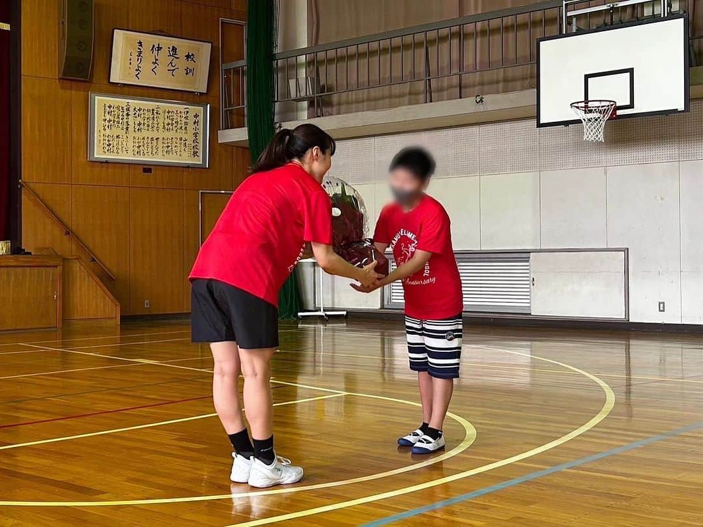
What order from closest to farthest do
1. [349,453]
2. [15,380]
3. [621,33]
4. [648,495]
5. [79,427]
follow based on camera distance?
1. [648,495]
2. [349,453]
3. [79,427]
4. [15,380]
5. [621,33]

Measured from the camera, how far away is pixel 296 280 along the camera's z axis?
532 inches

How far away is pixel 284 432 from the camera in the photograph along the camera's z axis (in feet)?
14.4

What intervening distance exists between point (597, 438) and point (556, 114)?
6400 millimetres

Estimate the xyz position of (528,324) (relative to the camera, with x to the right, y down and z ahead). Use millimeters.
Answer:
(2261, 784, 11632)

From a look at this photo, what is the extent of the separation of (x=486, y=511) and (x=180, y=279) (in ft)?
37.0

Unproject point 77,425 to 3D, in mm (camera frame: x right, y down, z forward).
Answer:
(-1412, 834, 4688)

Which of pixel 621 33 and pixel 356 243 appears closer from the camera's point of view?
pixel 356 243

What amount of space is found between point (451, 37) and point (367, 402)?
778 centimetres

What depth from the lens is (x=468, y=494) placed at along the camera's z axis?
10.3 ft

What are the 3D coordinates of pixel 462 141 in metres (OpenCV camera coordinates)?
(1.49, -1.63, 12.12)

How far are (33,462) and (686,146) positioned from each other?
854 centimetres

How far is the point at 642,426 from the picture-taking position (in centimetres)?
444

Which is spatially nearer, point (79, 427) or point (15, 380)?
point (79, 427)

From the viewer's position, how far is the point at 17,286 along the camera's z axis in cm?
1104

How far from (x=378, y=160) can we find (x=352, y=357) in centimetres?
569

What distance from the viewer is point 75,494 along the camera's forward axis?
3225 mm

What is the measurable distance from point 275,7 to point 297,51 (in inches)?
45.6

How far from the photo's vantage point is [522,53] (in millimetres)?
11288

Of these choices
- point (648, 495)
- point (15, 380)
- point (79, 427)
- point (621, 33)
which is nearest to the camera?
point (648, 495)

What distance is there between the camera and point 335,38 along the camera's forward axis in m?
13.4

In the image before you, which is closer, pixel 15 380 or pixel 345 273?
pixel 345 273

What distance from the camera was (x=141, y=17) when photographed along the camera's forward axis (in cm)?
1321
